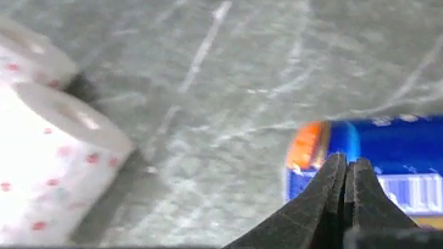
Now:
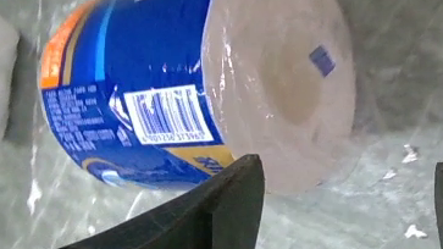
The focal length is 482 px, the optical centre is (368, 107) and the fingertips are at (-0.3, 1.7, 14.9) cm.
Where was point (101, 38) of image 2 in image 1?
[353, 144]
